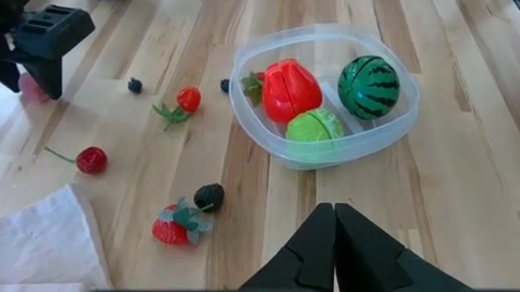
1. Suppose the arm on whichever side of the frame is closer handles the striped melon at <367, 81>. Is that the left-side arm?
no
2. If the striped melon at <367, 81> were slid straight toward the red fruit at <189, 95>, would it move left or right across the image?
left
